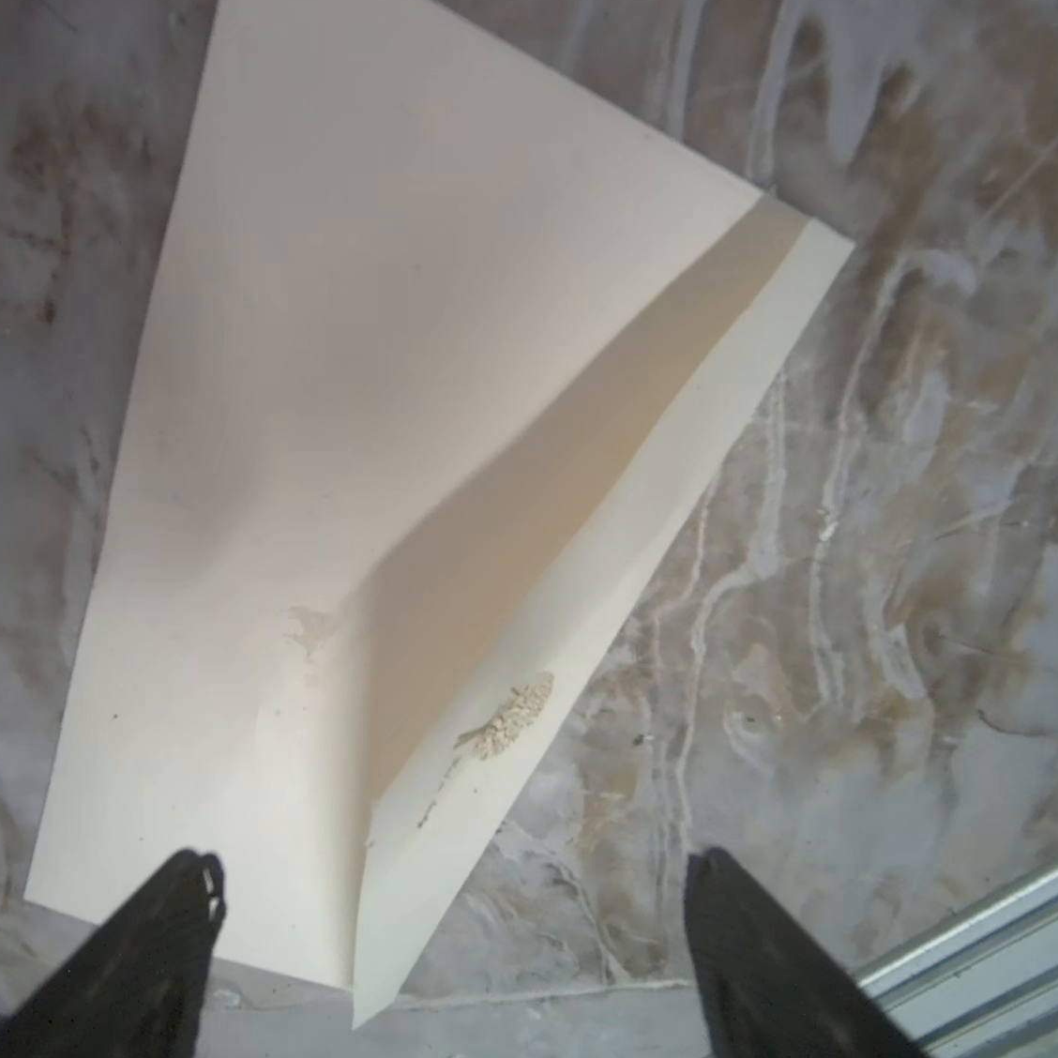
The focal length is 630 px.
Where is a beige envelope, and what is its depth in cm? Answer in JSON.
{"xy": [483, 309], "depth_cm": 11.5}
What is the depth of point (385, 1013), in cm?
19.9
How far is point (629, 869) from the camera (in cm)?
17.4
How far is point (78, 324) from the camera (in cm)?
11.5
